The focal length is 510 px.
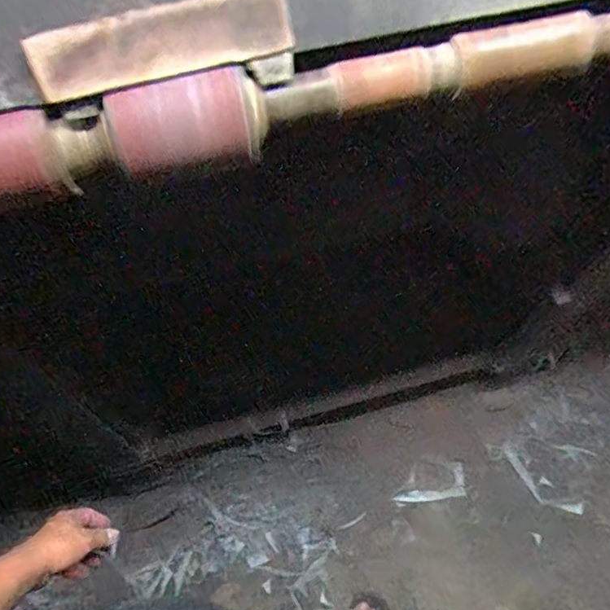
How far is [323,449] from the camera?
1.28m

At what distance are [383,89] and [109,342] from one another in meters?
0.45

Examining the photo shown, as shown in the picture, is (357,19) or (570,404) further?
(570,404)

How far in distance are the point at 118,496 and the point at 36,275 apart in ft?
2.73

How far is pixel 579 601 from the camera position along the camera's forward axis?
44.68 inches

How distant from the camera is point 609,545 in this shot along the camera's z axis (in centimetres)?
119.5

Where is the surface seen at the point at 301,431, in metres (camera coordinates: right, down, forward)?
(-0.008, 0.319, 1.279)

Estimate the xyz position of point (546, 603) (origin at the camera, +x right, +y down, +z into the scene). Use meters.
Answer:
(0.545, 0.676, 1.146)

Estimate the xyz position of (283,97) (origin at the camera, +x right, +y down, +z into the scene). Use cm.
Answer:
(-1.6, -14.6, 36.0)

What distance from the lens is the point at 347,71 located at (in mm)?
365

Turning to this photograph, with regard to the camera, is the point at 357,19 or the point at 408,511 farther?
the point at 408,511

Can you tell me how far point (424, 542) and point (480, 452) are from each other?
26.6cm

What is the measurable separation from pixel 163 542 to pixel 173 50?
1196 mm

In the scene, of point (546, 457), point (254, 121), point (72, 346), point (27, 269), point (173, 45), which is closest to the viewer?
point (173, 45)

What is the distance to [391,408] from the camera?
1326mm

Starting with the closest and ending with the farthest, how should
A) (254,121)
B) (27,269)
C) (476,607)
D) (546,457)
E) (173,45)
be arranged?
(173,45) < (254,121) < (27,269) < (476,607) < (546,457)

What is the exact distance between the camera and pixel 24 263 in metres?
0.45

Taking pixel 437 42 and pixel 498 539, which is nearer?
pixel 437 42

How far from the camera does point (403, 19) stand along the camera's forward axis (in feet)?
1.16

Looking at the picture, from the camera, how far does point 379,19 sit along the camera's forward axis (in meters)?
0.35

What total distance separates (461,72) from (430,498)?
44.21 inches

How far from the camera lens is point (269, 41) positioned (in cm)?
33.7

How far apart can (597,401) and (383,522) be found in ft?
2.17
